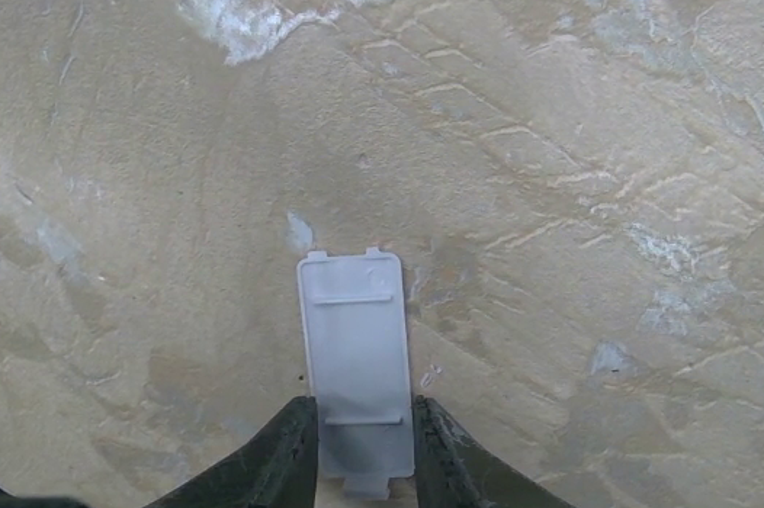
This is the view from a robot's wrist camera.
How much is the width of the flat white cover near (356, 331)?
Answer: It measures about 24 millimetres.
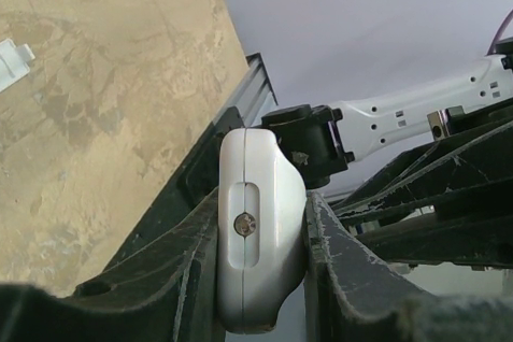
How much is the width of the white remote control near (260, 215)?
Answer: It measures about 19 millimetres.
